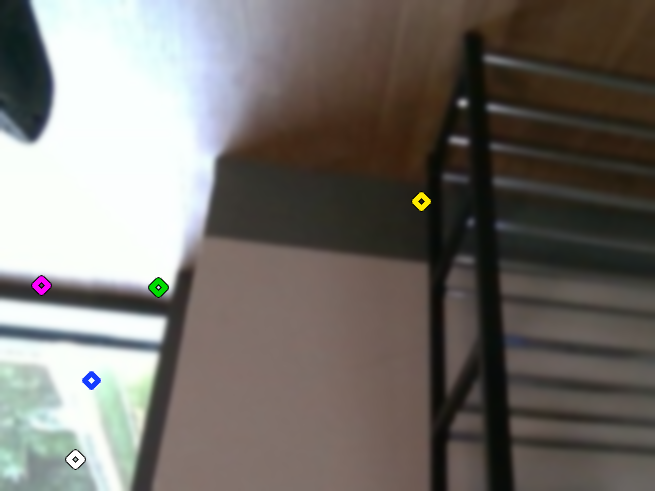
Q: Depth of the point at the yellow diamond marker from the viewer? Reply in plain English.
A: Roughly 37 inches from the viewpoint.
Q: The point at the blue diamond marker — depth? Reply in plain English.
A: The camera is 49 inches from the point at the blue diamond marker.
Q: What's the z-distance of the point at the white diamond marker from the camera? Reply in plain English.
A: Around 46 inches.
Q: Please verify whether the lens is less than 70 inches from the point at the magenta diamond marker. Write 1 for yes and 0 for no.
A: 1
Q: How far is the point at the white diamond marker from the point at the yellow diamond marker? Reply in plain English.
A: Roughly 24 inches in a straight line.
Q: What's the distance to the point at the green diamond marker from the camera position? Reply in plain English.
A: It's roughly 46 inches from the lens.
